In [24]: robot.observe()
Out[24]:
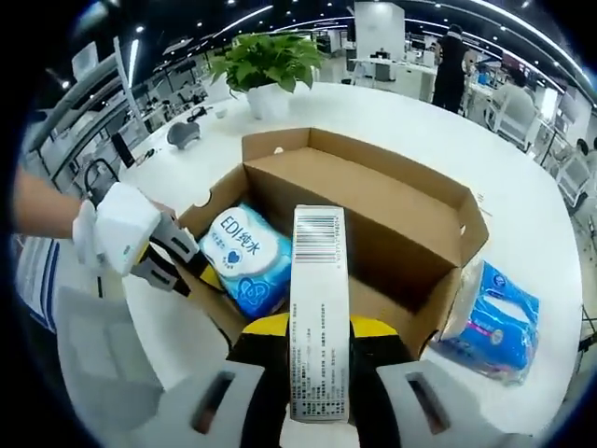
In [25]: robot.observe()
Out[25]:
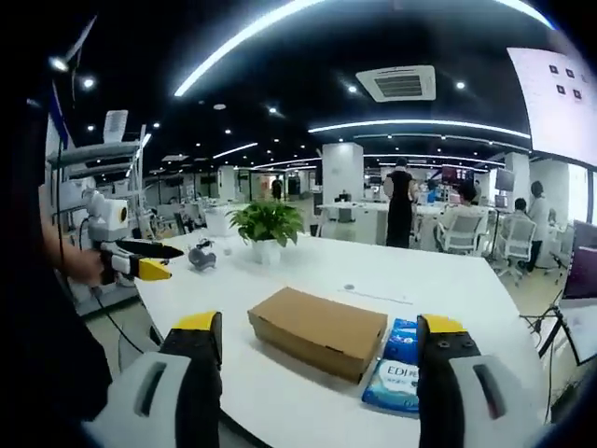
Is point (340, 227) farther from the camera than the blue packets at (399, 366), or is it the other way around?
point (340, 227)

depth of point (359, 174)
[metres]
5.886 meters

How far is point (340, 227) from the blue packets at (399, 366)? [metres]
4.669 meters

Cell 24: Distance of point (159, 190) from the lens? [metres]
0.421 meters

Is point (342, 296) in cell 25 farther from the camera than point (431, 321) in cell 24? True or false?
true

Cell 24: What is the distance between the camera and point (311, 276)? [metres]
0.092 meters

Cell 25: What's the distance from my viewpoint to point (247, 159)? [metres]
6.143 meters

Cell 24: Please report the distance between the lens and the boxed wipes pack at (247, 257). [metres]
0.195 meters

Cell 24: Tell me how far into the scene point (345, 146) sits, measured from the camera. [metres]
0.310 meters

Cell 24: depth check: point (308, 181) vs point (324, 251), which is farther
point (308, 181)

